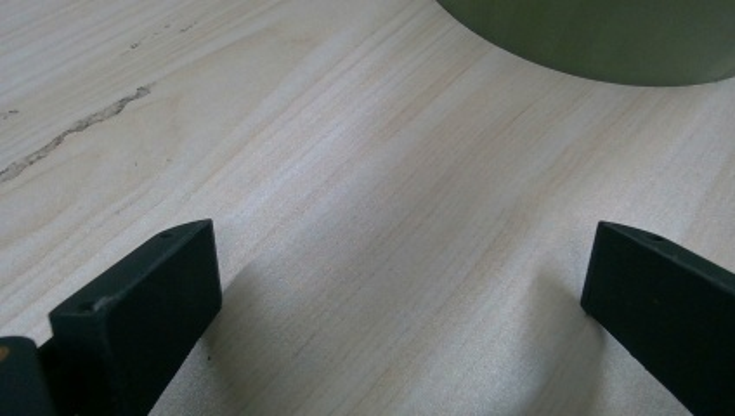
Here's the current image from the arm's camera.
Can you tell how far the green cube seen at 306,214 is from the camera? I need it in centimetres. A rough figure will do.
I don't see the green cube anywhere in the frame.
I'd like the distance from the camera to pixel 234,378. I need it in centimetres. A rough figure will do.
9 centimetres
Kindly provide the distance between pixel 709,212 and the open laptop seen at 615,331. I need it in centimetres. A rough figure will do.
I don't see any open laptop in this image.
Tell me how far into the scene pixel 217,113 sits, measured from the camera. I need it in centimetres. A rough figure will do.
13 centimetres
